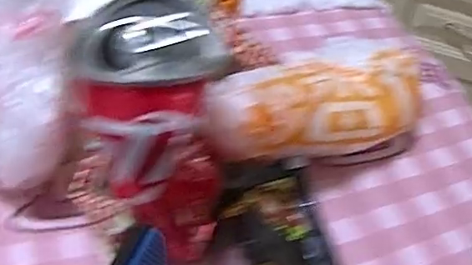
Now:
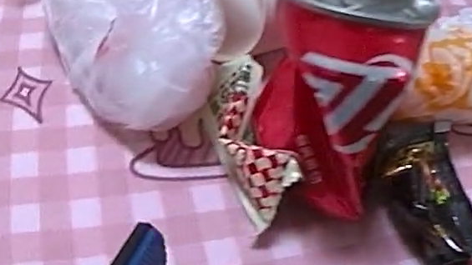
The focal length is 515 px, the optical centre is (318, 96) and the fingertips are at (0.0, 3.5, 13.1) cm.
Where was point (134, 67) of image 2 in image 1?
[0, 134]
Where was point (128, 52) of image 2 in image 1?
out of view
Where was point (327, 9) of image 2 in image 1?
[108, 75]
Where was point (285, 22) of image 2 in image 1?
[75, 91]
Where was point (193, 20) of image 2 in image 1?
[37, 88]
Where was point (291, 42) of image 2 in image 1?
[81, 108]
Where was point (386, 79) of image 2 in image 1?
[152, 136]
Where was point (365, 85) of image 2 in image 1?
[132, 143]
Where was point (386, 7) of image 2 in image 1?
[172, 63]
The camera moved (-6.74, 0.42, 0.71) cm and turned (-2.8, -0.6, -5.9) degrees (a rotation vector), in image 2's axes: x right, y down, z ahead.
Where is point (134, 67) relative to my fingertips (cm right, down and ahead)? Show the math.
Match in image 1: (0, 134)
Lens distortion: too large to triangulate
Estimated depth ≈ 18.2 cm
Right of the camera ≈ -6.8 cm
Down from the camera ≈ -1.1 cm
Offset = (right, down, depth) − fingertips = (-6.8, -1.1, 18.2) − (0.0, 3.5, 13.1) = (-6.8, -4.6, 5.1) cm
If I closed now, would that point be between the fingertips? no
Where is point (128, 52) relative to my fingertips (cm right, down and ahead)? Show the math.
Match in image 1: out of view, so can't triangulate
Estimated depth ≈ 18.3 cm
Right of the camera ≈ -7.1 cm
Down from the camera ≈ -1.7 cm
Offset = (right, down, depth) − fingertips = (-7.1, -1.7, 18.3) − (0.0, 3.5, 13.1) = (-7.1, -5.2, 5.2) cm
If I closed now, would that point be between the fingertips? no
